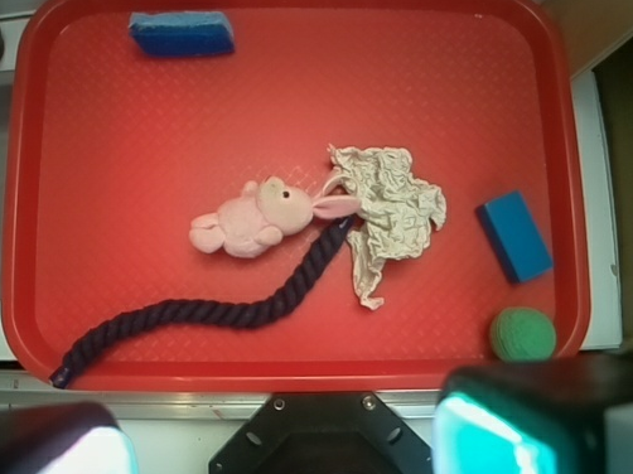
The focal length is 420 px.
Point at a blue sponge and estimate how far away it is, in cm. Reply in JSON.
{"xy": [180, 34], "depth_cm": 28.1}
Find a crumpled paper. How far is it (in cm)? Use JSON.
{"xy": [389, 211], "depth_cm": 26.6}
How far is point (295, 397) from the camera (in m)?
0.277
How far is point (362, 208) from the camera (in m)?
0.267
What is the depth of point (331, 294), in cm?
29.3
